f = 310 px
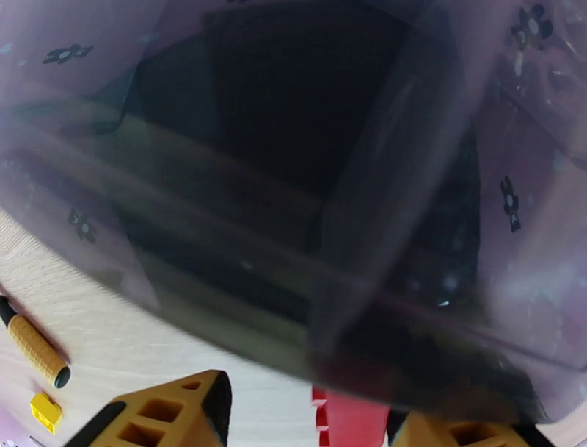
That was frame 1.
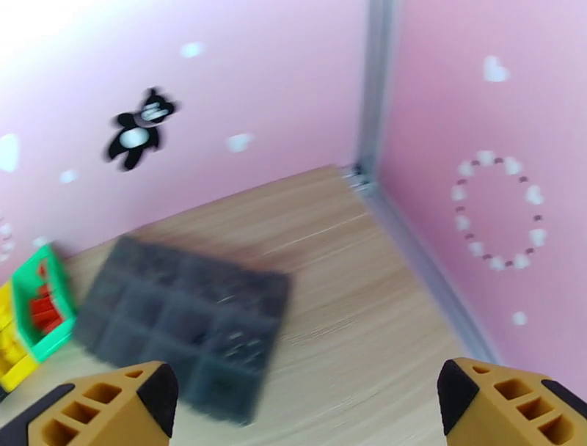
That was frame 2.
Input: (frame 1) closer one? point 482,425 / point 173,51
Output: Point 482,425.
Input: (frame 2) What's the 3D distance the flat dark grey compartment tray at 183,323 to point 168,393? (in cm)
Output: 29.0 cm.
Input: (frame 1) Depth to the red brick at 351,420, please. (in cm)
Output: 8.2 cm.
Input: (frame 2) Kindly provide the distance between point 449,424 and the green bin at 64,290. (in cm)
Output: 55.1 cm.
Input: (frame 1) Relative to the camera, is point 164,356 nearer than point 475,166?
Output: Nope.
